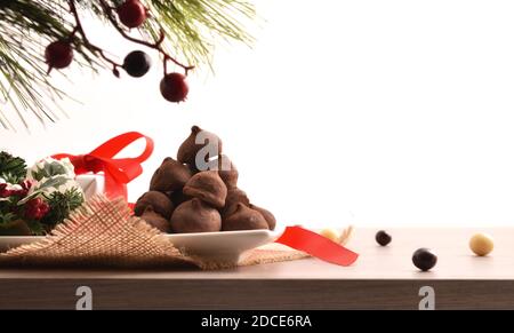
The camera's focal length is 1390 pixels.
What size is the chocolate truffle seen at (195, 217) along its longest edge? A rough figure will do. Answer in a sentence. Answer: That's around 3 cm.
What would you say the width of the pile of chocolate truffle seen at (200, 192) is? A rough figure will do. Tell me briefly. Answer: About 9 cm across.
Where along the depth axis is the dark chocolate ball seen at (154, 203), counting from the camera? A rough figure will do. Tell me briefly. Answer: 93 cm.
